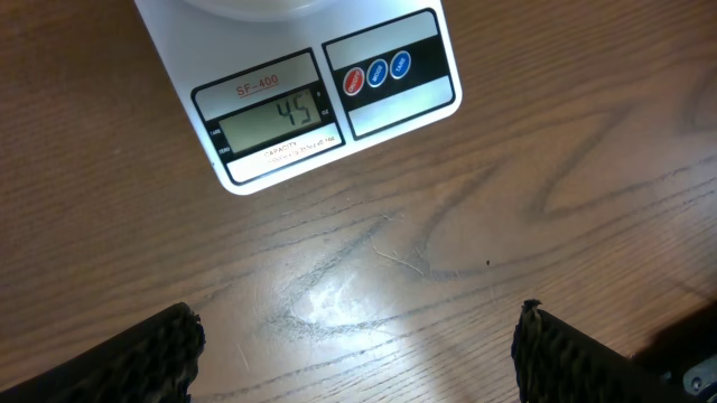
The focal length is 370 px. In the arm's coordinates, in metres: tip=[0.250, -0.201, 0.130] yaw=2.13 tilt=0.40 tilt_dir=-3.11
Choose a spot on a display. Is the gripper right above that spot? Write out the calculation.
Display: at (287, 115)
Where the gripper would land: (312, 230)
Error right in the image ~ -0.016 m
Error up in the image ~ 0.068 m
Image right, in the arm's axes = (cos(yaw), sin(yaw)) = (cos(2.13), sin(2.13)) = (-0.531, 0.848)
Image up, in the arm's axes = (-sin(yaw), cos(yaw)) = (-0.848, -0.531)
Move = error right * image right + error up * image up = -0.016 * (-0.531, 0.848) + 0.068 * (-0.848, -0.531) = (-0.049, -0.050) m
Target = tip + move = (0.250, -0.201) + (-0.049, -0.050) = (0.201, -0.251) m
Distance to move = sqrt((-0.049)**2 + (-0.050)**2) = 0.070 m
Lined up (within 0.02 m)? 0.070 >= 0.02, so no
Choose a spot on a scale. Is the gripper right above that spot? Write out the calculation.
Scale: at (303, 87)
Where the gripper would land: (312, 230)
Error right in the image ~ -0.007 m
Error up in the image ~ 0.083 m
Image right, in the arm's axes = (cos(yaw), sin(yaw)) = (cos(2.13), sin(2.13)) = (-0.531, 0.848)
Image up, in the arm's axes = (-sin(yaw), cos(yaw)) = (-0.848, -0.531)
Move = error right * image right + error up * image up = -0.007 * (-0.531, 0.848) + 0.083 * (-0.848, -0.531) = (-0.067, -0.050) m
Target = tip + move = (0.250, -0.201) + (-0.067, -0.050) = (0.183, -0.251) m
Distance to move = sqrt((-0.067)**2 + (-0.050)**2) = 0.084 m
Lined up (within 0.02 m)? 0.084 >= 0.02, so no
